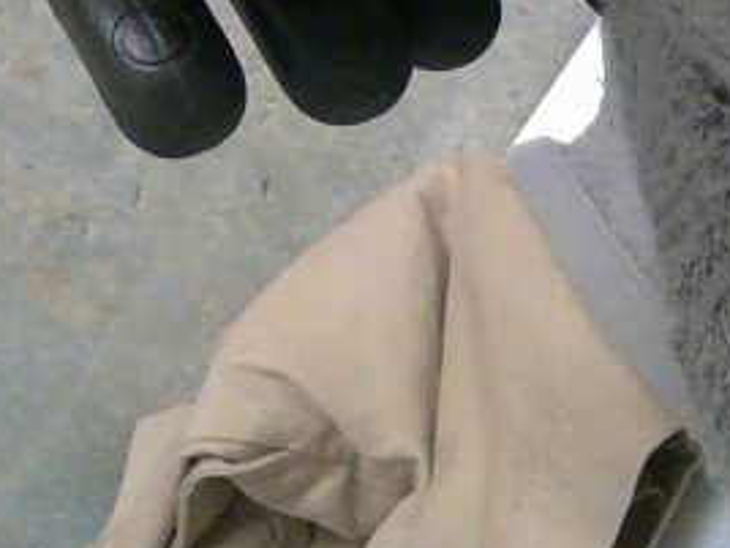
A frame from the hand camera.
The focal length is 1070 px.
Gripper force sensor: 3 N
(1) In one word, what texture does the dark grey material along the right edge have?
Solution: Fuzzy
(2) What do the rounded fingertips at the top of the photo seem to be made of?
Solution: They seem to be made of black rubber or plastic.
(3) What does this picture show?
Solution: A crumpled piece of beige fabric lies on a mottled grey surface, with black gripper fingers at the top and fuzzy grey material on the right.
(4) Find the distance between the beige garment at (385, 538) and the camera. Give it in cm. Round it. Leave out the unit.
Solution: 35
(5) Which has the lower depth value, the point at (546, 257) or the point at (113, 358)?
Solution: point at (546, 257)
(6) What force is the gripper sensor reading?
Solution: 3 N
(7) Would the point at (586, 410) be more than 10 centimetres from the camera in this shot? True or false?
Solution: True.
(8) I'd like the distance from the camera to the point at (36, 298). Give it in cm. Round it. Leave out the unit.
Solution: 57
